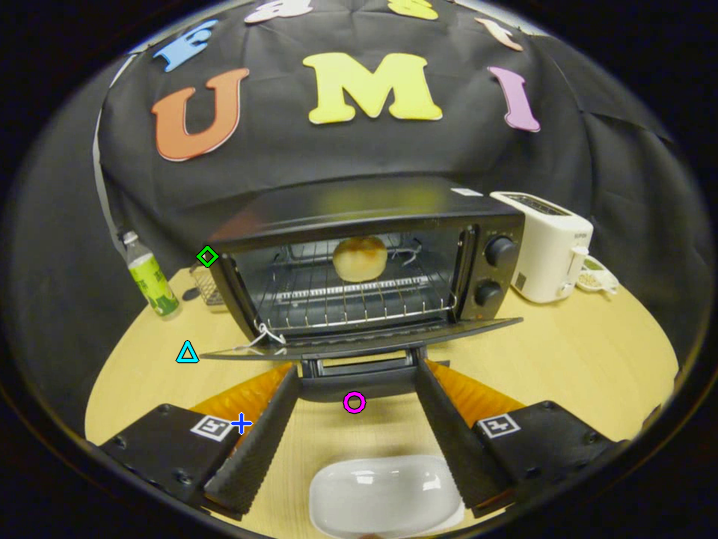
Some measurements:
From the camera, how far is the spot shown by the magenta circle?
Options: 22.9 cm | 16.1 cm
22.9 cm
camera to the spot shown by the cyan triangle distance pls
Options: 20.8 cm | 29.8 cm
29.8 cm
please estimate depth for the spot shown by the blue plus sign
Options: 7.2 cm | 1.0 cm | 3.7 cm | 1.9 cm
7.2 cm
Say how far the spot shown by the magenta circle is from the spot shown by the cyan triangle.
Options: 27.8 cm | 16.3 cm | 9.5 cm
27.8 cm
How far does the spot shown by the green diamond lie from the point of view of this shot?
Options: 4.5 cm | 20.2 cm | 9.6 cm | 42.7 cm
20.2 cm
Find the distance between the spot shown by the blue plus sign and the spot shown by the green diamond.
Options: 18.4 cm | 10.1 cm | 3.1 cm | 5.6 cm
18.4 cm
